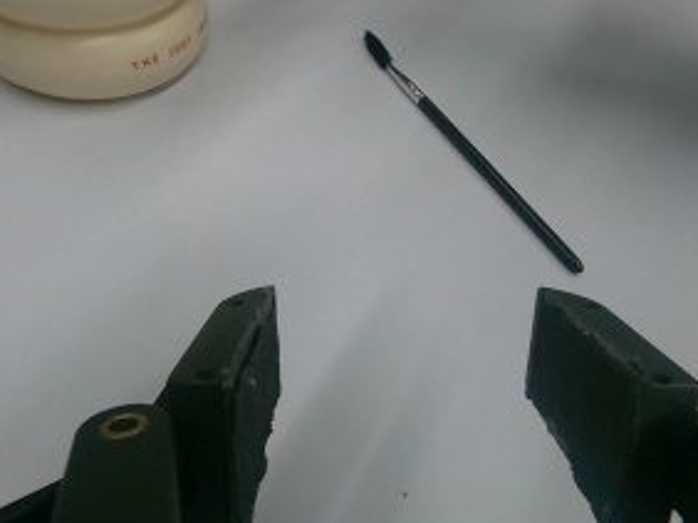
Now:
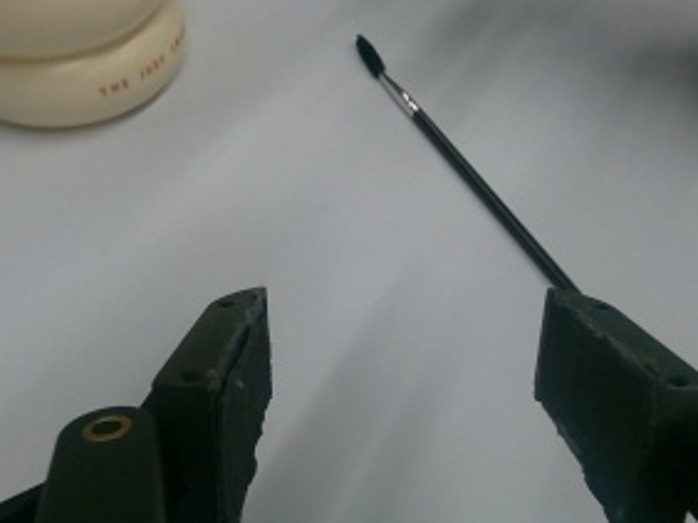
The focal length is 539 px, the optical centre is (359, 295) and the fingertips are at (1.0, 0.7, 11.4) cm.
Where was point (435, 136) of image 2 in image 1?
[440, 121]
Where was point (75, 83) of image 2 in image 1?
[106, 56]
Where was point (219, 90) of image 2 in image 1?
[237, 74]
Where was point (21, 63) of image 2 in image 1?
[56, 34]
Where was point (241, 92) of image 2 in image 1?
[258, 77]
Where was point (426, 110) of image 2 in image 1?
[431, 98]
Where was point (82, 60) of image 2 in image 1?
[114, 36]
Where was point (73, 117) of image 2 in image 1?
[100, 91]
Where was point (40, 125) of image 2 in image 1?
[68, 97]
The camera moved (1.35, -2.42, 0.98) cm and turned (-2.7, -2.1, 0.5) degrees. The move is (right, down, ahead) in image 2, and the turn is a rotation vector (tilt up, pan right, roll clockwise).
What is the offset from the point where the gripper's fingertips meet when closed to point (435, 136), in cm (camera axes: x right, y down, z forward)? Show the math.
In image 1: (440, 121)
Lens distortion: small
Without the rotation = (440, 121) rotated by (2.7, 2.1, -0.5) degrees = (460, 90)
Parallax in y = 90 - 136 = -46 px
Pixels from centre = 90 - 295 = -205 px
Depth = (focal length · move down - pixels from centre · move ahead) / parallax = (539 · (-2.42) - (-205) · 0.98) / (-46) = (-1304.38 - (-200.9)) / (-46) = -1103.48 / (-46) = 24.0 cm
Right of the camera = (x - centre x) · depth / focal length = (435 - 359) · 24.0 / 539 = 3.4 cm
Down from the camera = (y - centre y) · depth / focal length = (136 - 295) · 24.0 / 539 = -7.1 cm
From the fingertips = (right, down, depth) - fingertips = (3.4, -7.1, 24.0) - (1.0, 0.7, 11.4) = (2.4, -7.8, 12.6) cm
Between the fingers? no
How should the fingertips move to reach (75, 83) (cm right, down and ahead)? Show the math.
In image 1: (106, 56)
Lens distortion: small
Without the rotation = (106, 56) rotated by (2.7, 2.1, -0.5) degrees = (122, 31)
Parallax in y = 31 - 83 = -52 px
Pixels from centre = 31 - 295 = -264 px
Depth = (focal length · move down - pixels from centre · move ahead) / parallax = (539 · (-2.42) - (-264) · 0.98) / (-52) = (-1304.38 - (-258.72)) / (-52) = -1045.66 / (-52) = 20.1 cm
Right of the camera = (x - centre x) · depth / focal length = (75 - 359) · 20.1 / 539 = -10.6 cm
Down from the camera = (y - centre y) · depth / focal length = (83 - 295) · 20.1 / 539 = -7.9 cm
From the fingertips = (right, down, depth) - fingertips = (-10.6, -7.9, 20.1) - (1.0, 0.7, 11.4) = (-11.6, -8.6, 8.7) cm
Between the fingers? no
